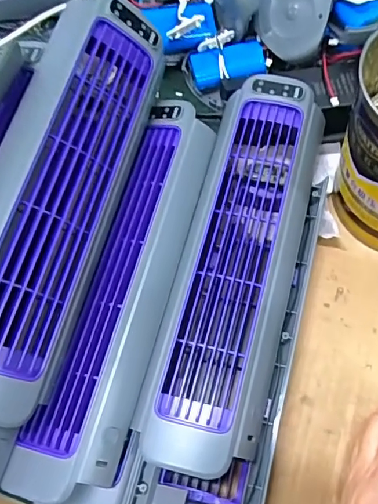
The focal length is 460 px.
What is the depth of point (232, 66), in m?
0.41
